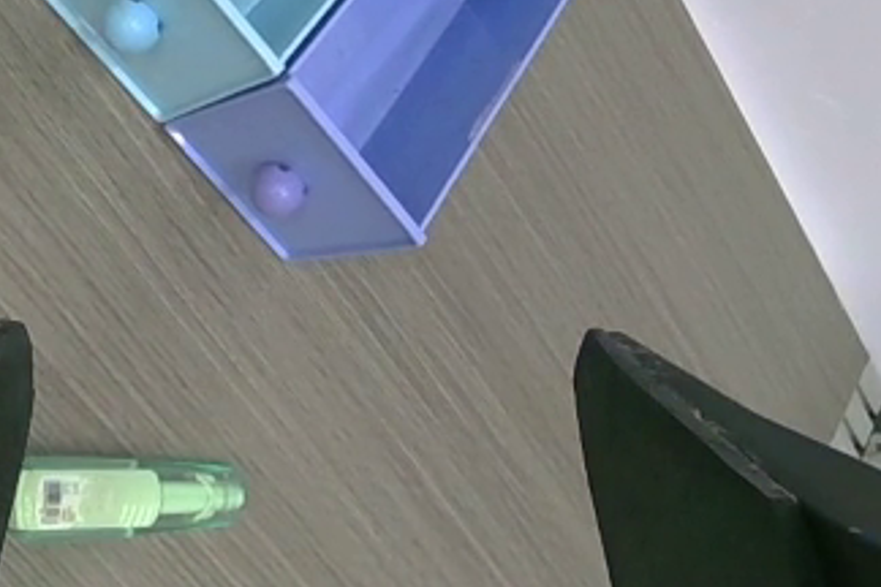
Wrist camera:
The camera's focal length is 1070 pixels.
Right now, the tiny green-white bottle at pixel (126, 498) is 21.8 centimeters from the gripper tips.
